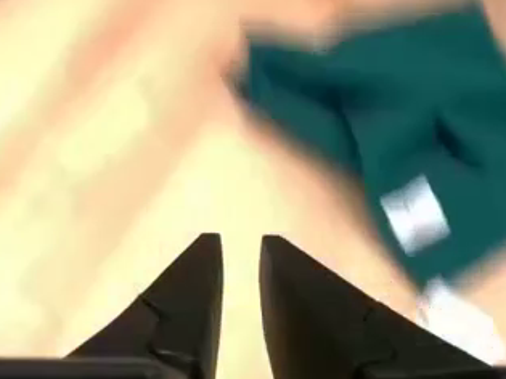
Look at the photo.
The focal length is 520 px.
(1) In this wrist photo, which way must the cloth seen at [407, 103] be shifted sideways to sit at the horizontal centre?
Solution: Left
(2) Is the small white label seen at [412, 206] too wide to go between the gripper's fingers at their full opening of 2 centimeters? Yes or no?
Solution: Yes
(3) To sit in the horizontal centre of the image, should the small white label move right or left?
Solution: Left
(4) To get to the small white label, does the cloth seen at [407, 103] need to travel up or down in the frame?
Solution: Down
